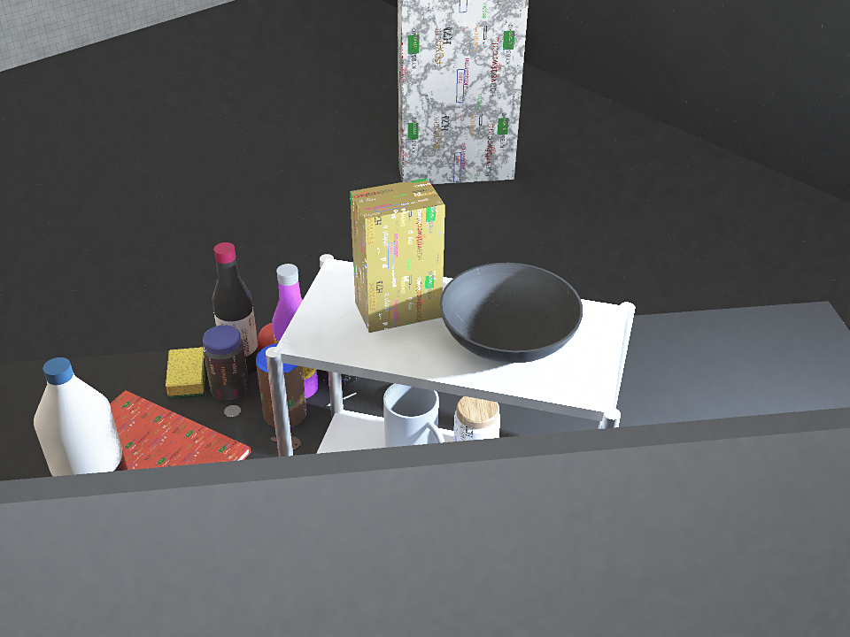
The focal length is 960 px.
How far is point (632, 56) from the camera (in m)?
3.69
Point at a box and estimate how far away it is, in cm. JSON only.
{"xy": [397, 253], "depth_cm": 110.2}
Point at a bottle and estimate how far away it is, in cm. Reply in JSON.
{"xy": [235, 302], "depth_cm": 144.7}
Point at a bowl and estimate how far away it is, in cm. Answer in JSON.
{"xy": [511, 311], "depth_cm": 118.9}
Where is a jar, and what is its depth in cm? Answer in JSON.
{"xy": [225, 362], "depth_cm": 143.7}
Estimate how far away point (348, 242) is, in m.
3.07
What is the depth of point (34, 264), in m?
2.97
